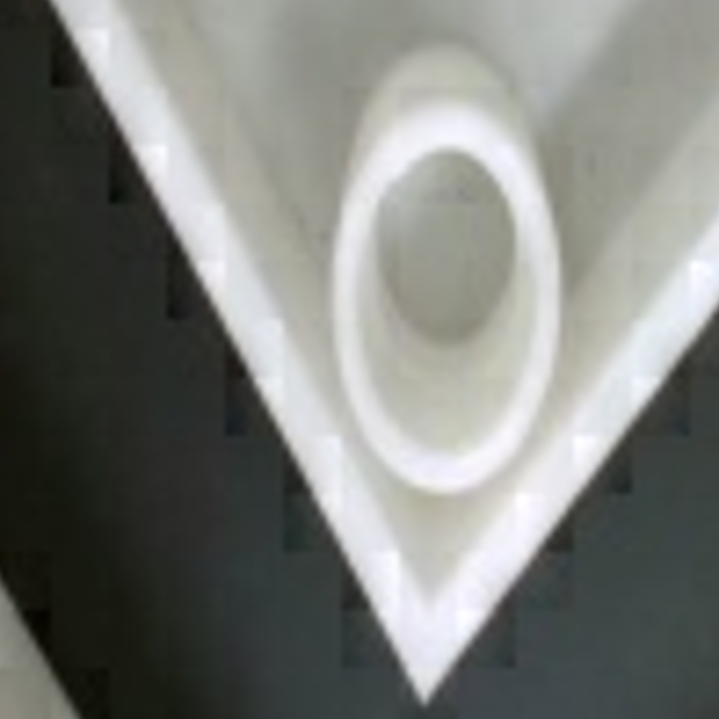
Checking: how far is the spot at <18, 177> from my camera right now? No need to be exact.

~19 cm

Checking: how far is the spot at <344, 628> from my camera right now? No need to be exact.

~20 cm

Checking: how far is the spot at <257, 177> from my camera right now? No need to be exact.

~18 cm

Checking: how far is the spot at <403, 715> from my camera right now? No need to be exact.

~21 cm

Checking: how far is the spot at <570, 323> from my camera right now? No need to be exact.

~18 cm

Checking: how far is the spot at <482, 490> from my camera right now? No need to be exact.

~17 cm

